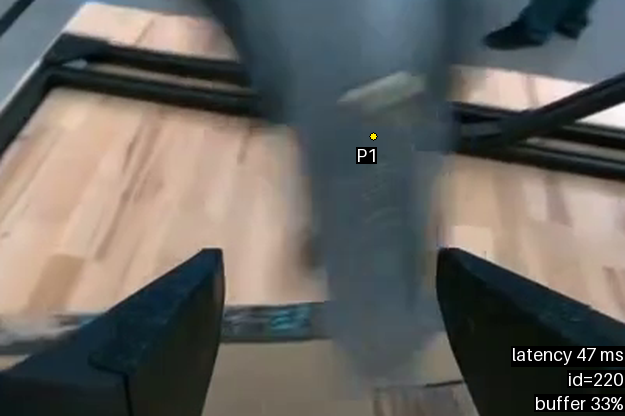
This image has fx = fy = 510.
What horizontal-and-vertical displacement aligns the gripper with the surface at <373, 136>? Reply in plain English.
0.4 cm right and 3.4 cm up in the gripper's own frame.

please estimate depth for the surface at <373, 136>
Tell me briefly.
About 8.5 cm from the camera.

